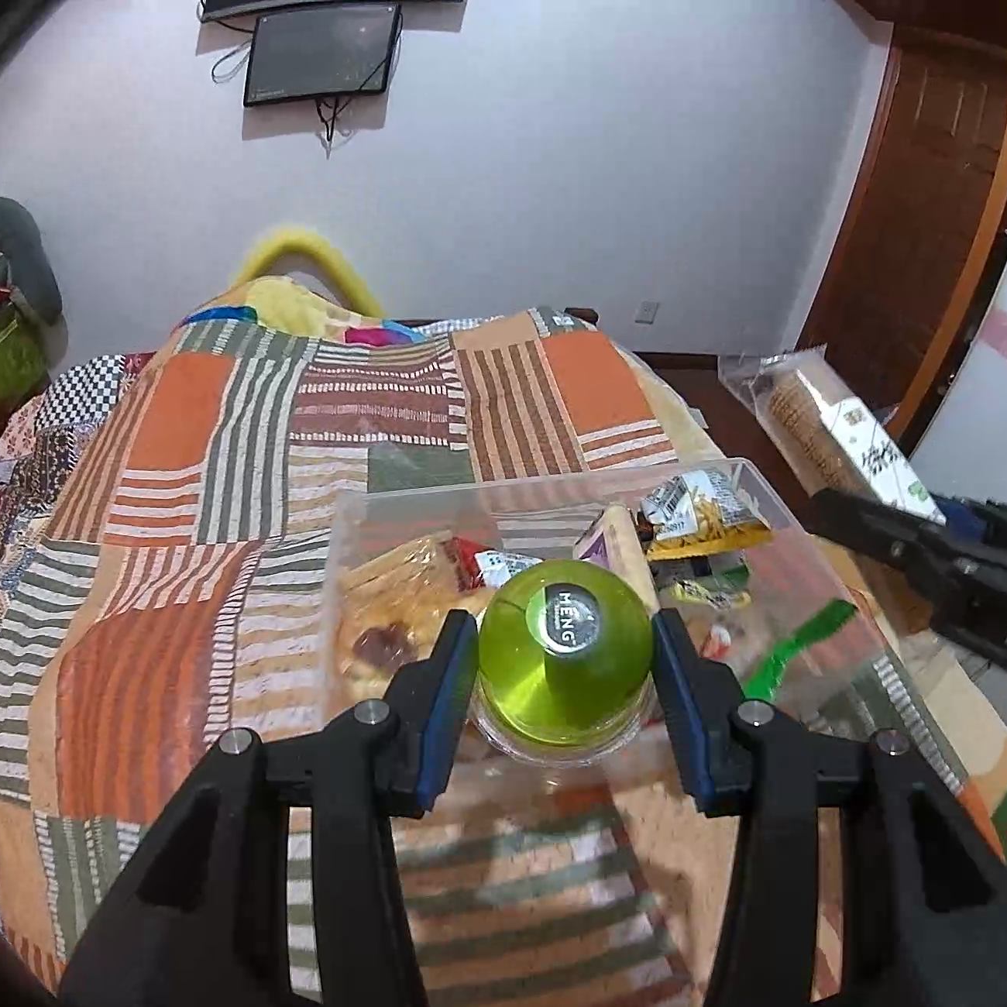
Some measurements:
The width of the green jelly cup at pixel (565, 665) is 4.1 cm.
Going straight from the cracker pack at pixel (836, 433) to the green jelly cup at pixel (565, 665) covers 11.8 cm.
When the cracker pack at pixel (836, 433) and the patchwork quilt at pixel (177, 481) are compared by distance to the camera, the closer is the cracker pack.
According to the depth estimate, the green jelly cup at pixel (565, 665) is 9.8 cm from the camera.
